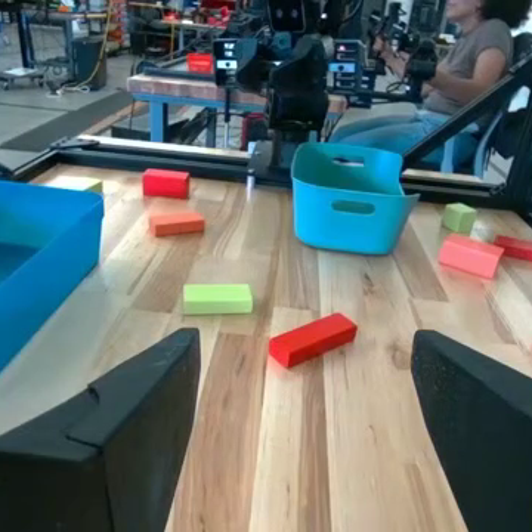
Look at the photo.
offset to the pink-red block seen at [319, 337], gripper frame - Right: 2.7 cm; down: 12.7 cm; forward: 24.7 cm
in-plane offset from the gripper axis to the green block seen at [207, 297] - Left: 6.8 cm; down: 11.3 cm
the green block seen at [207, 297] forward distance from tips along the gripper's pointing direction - 29.5 cm
